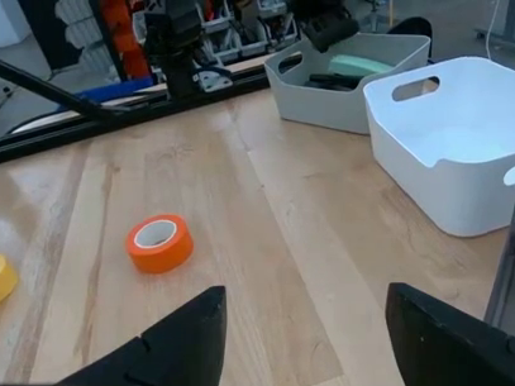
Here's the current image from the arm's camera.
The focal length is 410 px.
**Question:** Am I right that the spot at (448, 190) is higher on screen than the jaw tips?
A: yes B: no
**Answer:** A

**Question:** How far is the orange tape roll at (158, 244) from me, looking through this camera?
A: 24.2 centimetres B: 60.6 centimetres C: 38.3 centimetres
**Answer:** C

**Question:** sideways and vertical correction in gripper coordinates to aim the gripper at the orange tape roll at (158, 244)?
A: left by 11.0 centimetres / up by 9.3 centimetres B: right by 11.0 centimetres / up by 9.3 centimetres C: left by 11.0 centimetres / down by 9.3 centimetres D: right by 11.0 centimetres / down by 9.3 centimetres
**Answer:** C

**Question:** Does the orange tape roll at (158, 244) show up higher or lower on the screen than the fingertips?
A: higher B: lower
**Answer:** A

